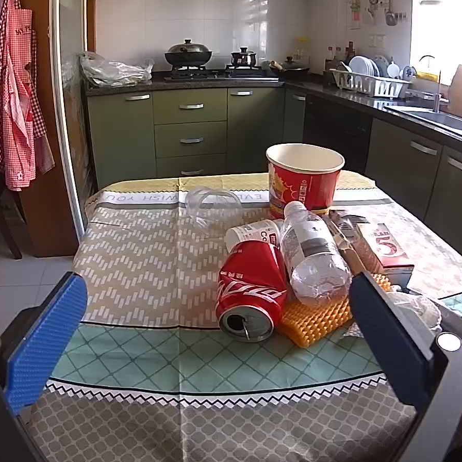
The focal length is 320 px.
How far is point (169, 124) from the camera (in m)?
1.951
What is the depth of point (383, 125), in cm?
117.2
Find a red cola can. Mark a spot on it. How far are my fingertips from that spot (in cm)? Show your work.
Where the fingertips would meet: at (216, 270), depth ≈ 13.1 cm
Red cola can: at (252, 287), depth ≈ 29.7 cm
Forward = object depth - fingertip depth = 29.7 - 13.1 = 16.6 cm
Right of the fingertips ≈ 3.5 cm
Down from the fingertips ≈ 6.2 cm
Straight-line distance = √(forward² + right² + down²) = √(16.6² + 3.5² + 6.2²) = 18.1 cm
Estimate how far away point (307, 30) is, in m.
2.375
